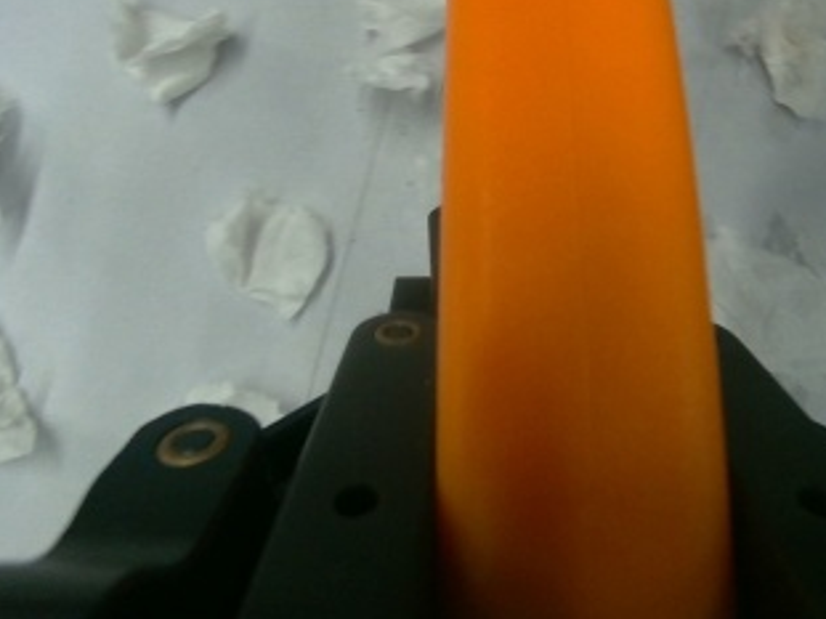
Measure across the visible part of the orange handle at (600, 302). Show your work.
True span: about 3.1 cm
Edges: (442, 302), (707, 302)
Apparent span = 707 - 442 = 265 px
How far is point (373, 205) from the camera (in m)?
0.17
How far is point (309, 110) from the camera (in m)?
0.18
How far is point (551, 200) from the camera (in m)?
0.07
